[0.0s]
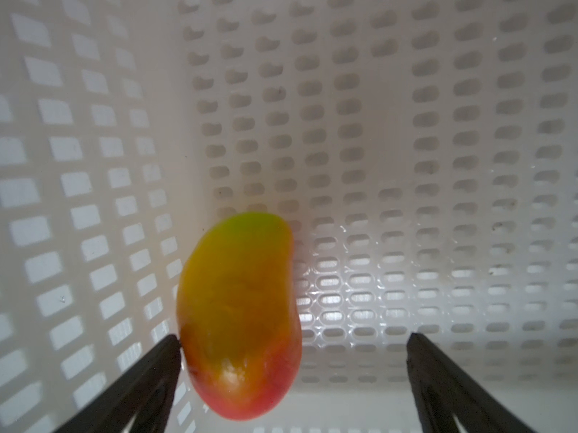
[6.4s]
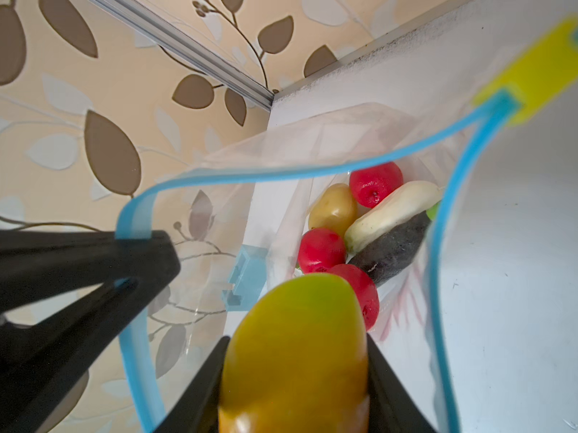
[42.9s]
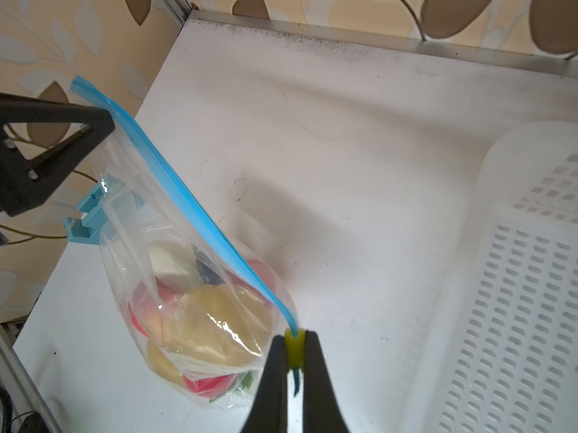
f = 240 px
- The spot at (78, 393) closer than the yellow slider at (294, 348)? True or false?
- false
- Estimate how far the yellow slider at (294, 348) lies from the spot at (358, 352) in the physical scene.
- approx. 22.5 centimeters
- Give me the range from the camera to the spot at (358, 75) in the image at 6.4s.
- approx. 39.7 centimeters
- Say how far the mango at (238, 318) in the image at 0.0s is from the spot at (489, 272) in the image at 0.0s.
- approx. 11.7 centimeters
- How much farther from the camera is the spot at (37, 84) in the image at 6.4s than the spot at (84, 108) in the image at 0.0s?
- 32.7 centimeters
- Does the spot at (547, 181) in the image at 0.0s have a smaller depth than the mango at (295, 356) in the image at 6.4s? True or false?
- false
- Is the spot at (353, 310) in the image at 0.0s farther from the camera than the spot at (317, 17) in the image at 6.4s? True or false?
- false
